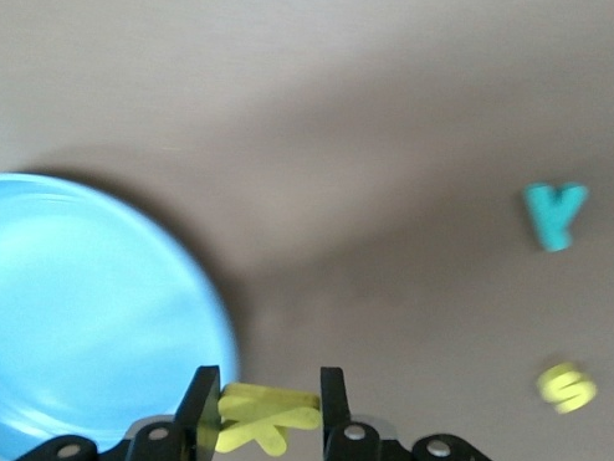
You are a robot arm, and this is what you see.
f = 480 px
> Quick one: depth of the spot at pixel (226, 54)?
~22.0 centimetres
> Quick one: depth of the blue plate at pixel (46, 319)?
~27.4 centimetres
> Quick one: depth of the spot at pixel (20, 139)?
~24.3 centimetres
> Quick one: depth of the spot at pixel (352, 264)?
~25.3 centimetres
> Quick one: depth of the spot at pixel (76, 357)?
~28.1 centimetres
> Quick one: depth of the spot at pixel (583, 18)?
~20.3 centimetres
